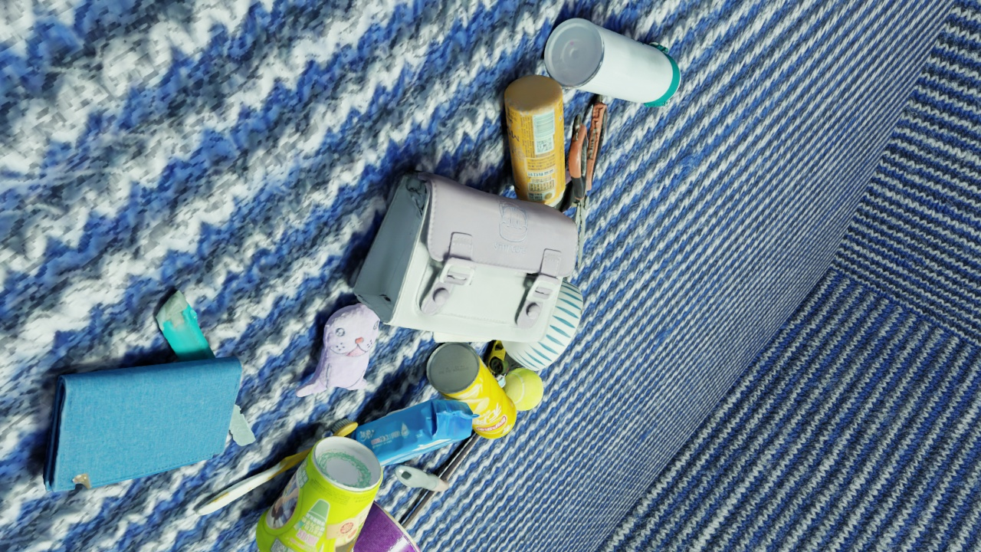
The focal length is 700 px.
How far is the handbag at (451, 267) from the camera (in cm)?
70.2
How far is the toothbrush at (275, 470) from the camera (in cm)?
74.9
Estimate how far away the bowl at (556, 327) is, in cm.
84.2
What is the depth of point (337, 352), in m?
0.678
